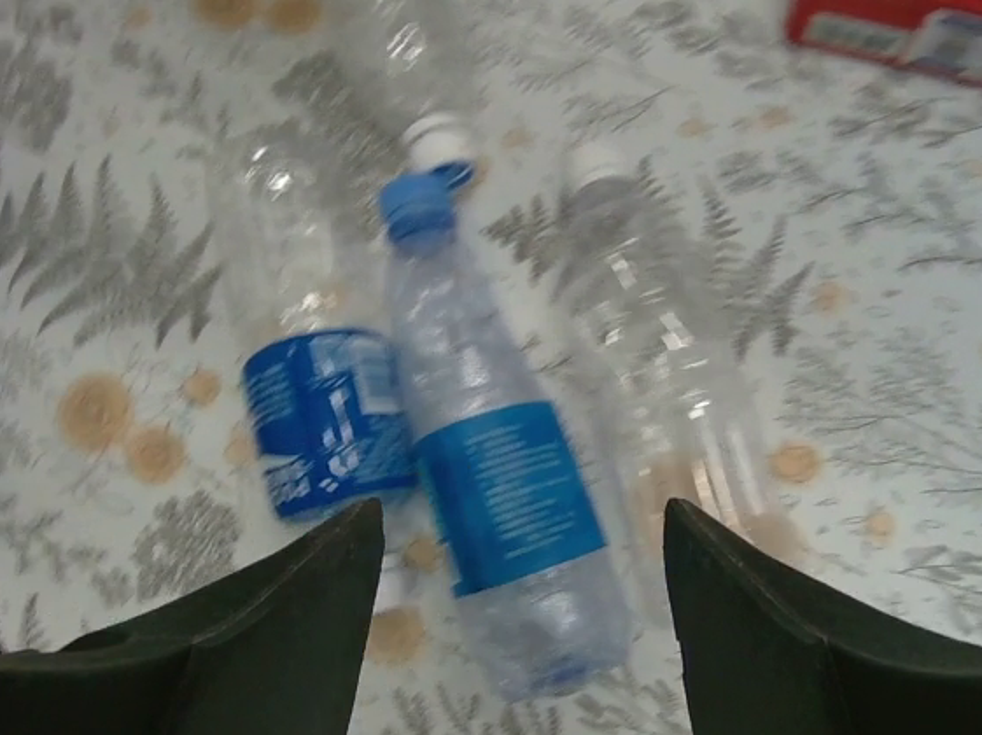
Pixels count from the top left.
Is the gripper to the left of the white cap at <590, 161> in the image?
yes
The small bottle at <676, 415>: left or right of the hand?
right
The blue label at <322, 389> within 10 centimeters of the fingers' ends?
no
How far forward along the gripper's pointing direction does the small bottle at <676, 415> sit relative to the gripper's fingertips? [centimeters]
12.7
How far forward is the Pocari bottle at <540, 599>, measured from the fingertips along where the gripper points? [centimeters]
3.3
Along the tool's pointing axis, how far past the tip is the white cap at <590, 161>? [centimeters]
20.4
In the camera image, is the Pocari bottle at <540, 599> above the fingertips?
no
